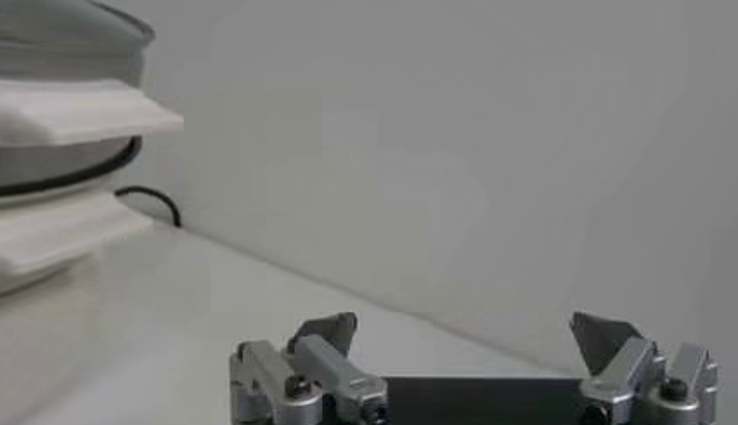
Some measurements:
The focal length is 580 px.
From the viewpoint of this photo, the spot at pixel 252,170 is 60.5 centimeters away.
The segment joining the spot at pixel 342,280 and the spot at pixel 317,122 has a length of 16.0 centimeters.
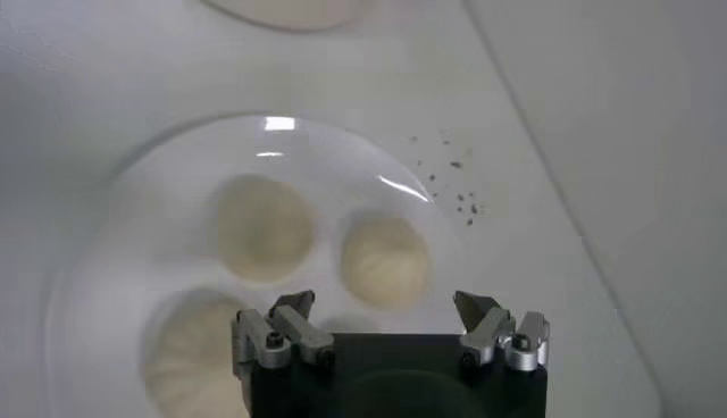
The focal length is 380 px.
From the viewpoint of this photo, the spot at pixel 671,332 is 40.6 centimeters away.
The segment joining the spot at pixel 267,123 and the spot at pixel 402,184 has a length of 13.7 centimeters.
